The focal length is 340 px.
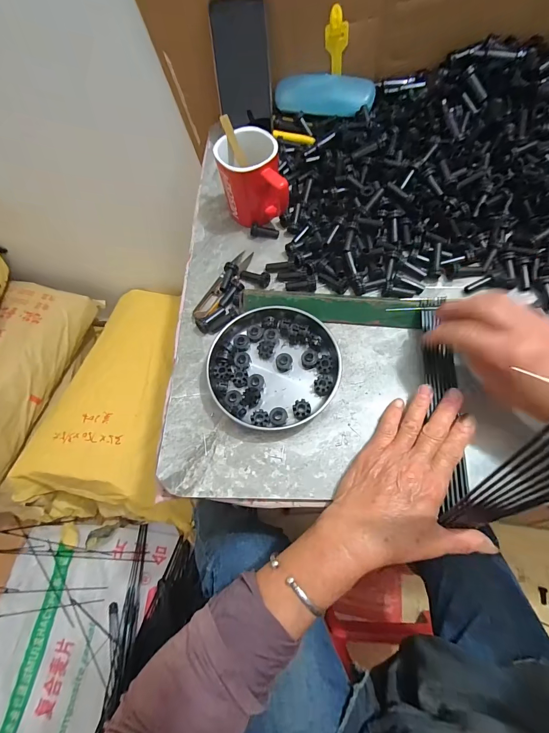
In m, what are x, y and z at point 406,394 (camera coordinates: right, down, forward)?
(0.139, 0.030, 0.357)

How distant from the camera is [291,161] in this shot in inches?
20.11

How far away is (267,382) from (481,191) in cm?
36.0

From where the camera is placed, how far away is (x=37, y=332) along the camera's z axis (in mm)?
920

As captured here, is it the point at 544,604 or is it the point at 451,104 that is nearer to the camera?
the point at 451,104

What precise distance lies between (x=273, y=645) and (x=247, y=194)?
0.47 metres

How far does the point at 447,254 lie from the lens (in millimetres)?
418

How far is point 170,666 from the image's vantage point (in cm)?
26.2

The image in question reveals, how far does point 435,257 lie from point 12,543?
1.50 m

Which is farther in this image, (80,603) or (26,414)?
(80,603)

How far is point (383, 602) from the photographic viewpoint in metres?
0.95

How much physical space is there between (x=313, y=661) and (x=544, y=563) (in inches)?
37.64

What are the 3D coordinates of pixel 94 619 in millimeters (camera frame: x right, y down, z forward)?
(-543, 763, 1022)

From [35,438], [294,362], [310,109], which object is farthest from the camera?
[35,438]

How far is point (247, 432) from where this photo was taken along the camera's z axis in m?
0.36

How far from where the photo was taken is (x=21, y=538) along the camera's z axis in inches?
44.94

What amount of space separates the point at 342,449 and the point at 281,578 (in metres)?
0.13

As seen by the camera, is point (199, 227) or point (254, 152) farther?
point (199, 227)

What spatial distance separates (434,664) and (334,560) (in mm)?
347

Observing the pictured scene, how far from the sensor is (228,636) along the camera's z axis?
0.26 m

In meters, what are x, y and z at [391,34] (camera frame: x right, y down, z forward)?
(0.174, -0.493, 0.504)

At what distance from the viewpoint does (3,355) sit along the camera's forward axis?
85.3 centimetres

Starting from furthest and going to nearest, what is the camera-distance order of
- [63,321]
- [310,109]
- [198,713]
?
[63,321]
[310,109]
[198,713]
